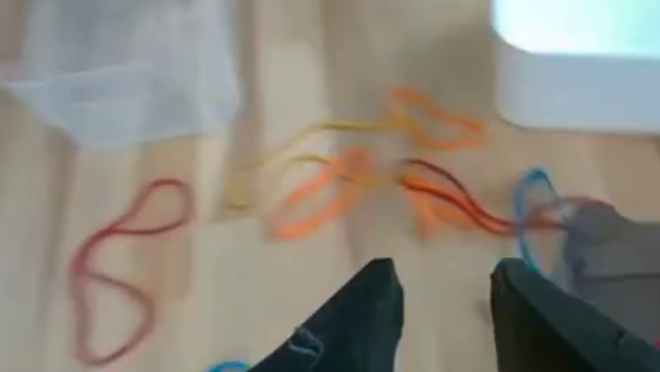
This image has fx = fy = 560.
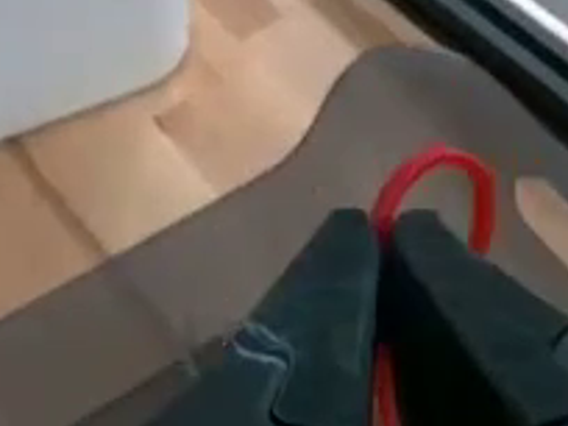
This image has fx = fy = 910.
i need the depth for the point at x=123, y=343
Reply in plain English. Roughly 0.262 m.
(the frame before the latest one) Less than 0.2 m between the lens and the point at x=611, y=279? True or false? False
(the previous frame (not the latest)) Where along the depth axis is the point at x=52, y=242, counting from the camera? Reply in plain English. That's 0.384 m.
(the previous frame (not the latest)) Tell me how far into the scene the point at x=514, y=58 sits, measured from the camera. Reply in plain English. I'd estimate 0.318 m.
